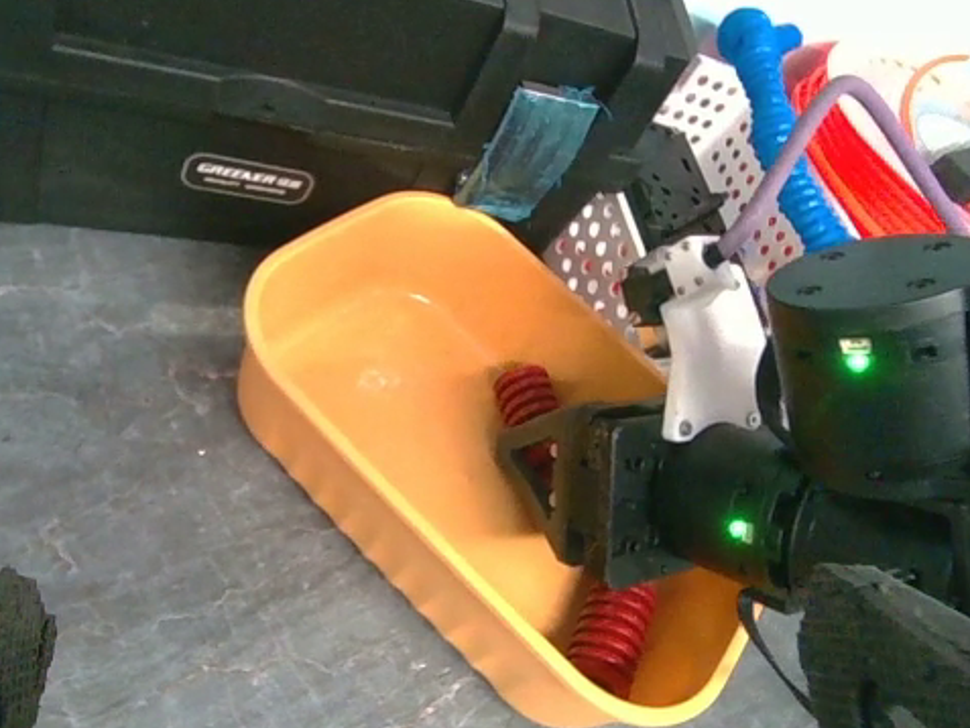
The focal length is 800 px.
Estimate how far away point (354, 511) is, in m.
0.318
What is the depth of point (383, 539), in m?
0.313
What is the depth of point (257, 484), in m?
0.341
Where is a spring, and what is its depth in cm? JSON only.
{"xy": [609, 643], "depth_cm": 32.8}
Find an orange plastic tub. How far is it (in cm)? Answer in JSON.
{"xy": [383, 320], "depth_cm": 42.0}
